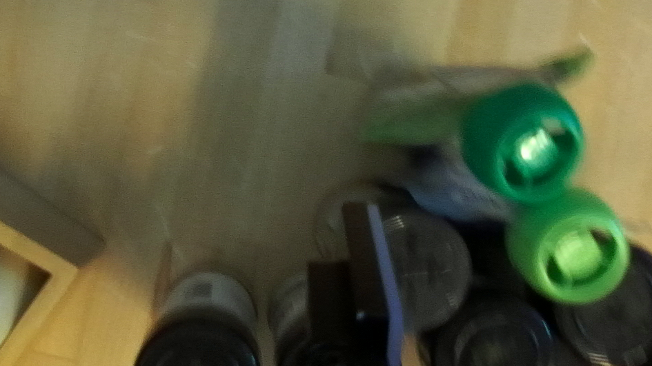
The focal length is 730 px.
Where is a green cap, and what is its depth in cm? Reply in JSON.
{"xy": [569, 251], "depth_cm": 20.8}
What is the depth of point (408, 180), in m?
0.250
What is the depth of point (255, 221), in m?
0.351
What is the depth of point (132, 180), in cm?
34.6
